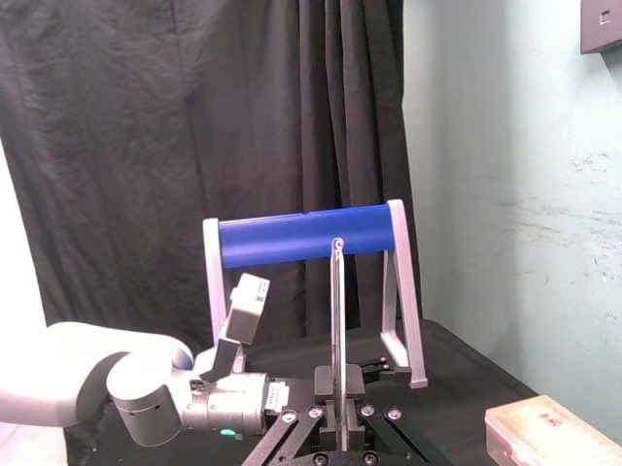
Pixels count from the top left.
Input: What gripper opening do I need for the blue horizontal bar at (x=294, y=237)?
(A) 7 cm
(B) 3 cm
(C) 10 cm
(D) 4 cm
Output: A
Input: Let me know the depth of the blue horizontal bar at (x=294, y=237).
(A) 57 cm
(B) 34 cm
Output: A
Input: Actual length of the blue horizontal bar at (x=294, y=237), please.
(A) 25 cm
(B) 41 cm
(C) 16 cm
Output: A
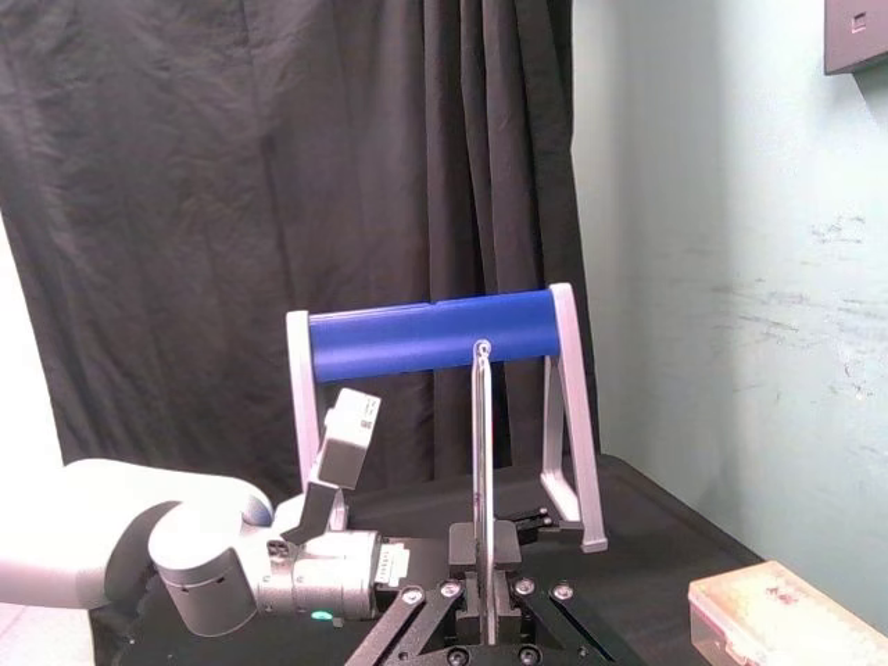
Input: Let me know the depth of the blue horizontal bar at (x=423, y=336).
(A) 29 cm
(B) 57 cm
(C) 15 cm
Output: B
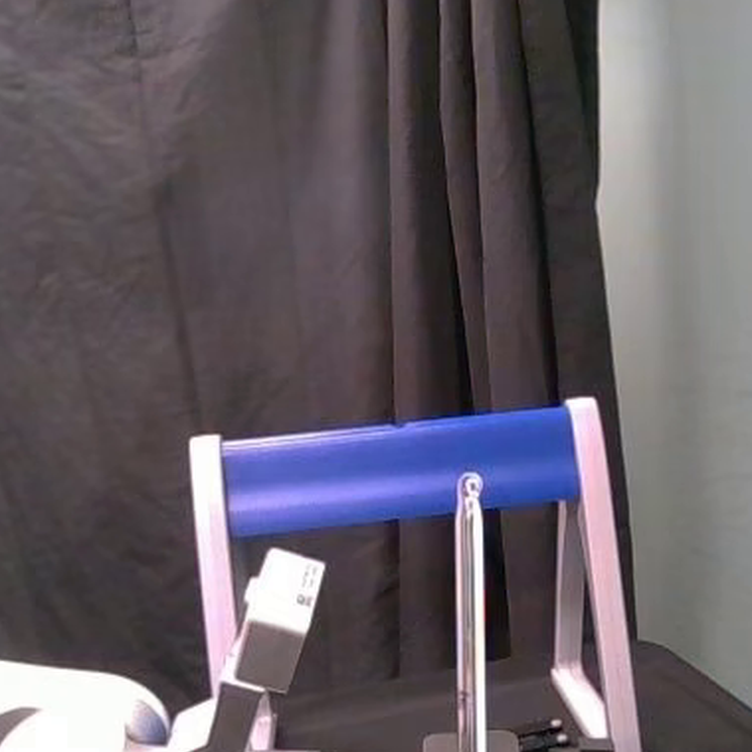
Input: Let me know the depth of the blue horizontal bar at (x=369, y=473).
(A) 106 cm
(B) 57 cm
Output: B
